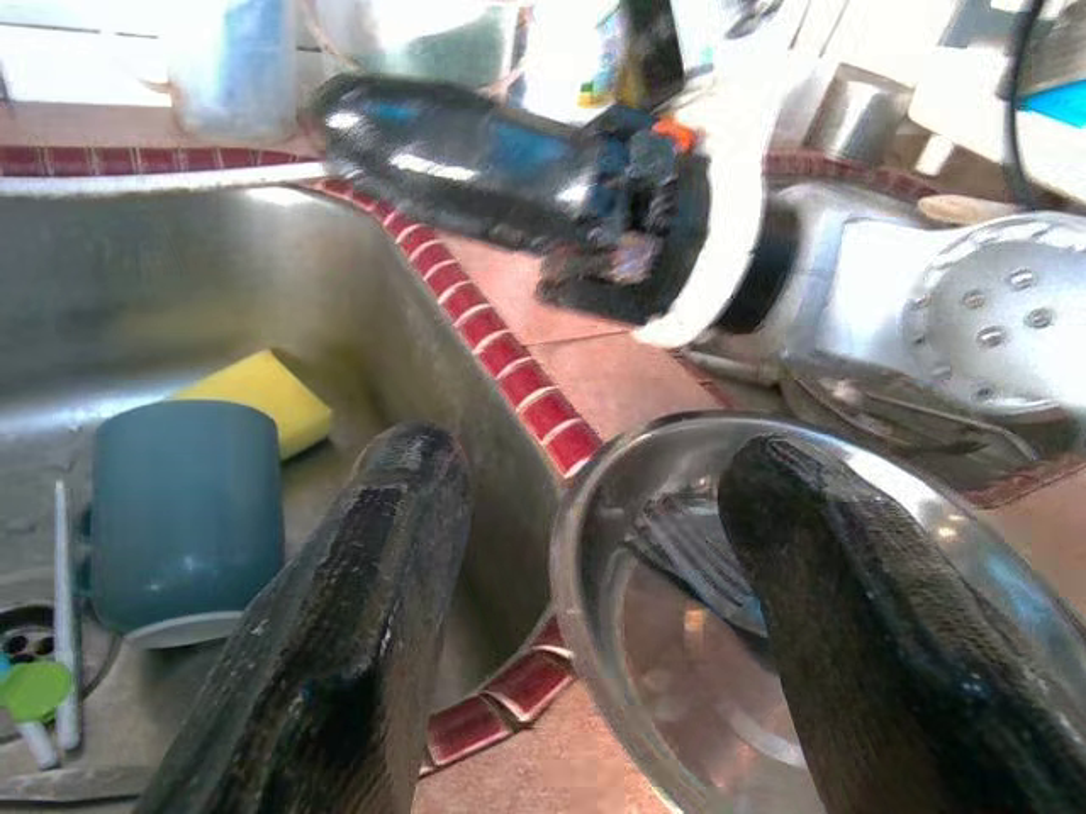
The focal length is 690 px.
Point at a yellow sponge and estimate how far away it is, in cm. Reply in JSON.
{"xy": [272, 392], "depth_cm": 40.3}
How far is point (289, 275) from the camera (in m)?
0.393
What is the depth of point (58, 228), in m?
0.329
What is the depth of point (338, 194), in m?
0.368
